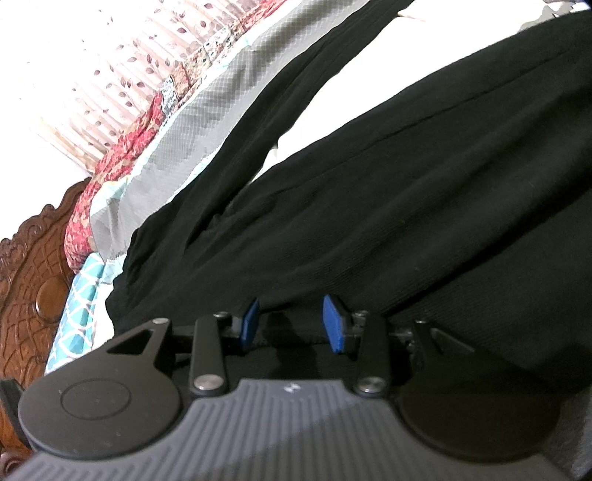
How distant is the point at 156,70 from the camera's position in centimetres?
107.3

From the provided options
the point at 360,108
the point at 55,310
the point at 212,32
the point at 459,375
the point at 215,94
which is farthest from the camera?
the point at 212,32

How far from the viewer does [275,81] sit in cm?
38.2

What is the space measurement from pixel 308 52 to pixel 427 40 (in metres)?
0.22

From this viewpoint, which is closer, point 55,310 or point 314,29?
point 314,29

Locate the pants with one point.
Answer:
(407,207)

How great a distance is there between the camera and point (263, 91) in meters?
0.39

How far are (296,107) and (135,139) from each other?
1025mm

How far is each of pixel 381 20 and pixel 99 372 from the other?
44.6 centimetres

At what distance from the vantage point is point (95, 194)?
93.3 cm

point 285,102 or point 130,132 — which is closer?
point 285,102

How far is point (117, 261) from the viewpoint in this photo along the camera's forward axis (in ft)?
2.59

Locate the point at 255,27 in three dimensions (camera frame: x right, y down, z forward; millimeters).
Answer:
(-88, -542, 567)

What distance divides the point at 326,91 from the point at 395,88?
107 mm

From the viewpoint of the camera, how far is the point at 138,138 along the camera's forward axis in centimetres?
102.8

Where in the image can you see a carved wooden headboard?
(30, 281)

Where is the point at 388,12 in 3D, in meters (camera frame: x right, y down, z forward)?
(0.144, -0.326, 0.284)

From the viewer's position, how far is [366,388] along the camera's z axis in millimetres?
54

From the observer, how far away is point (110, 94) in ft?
3.63
